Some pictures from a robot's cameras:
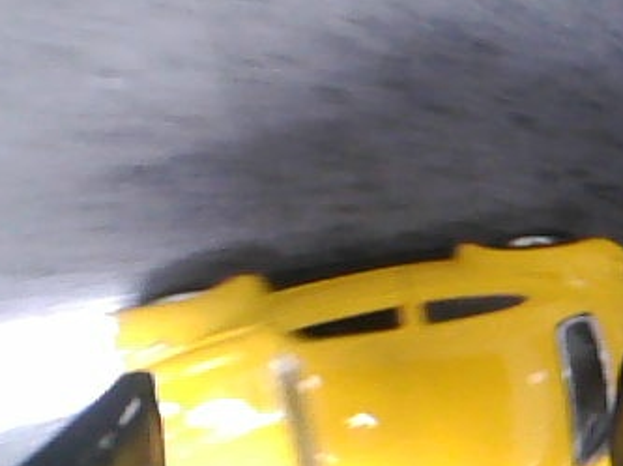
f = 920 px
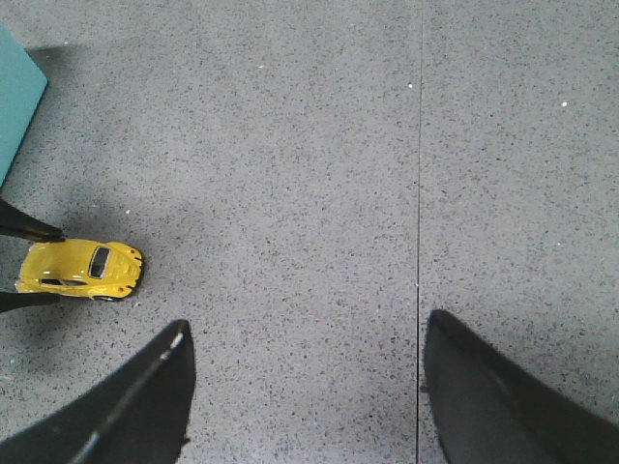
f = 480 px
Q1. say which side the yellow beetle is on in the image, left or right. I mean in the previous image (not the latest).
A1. right

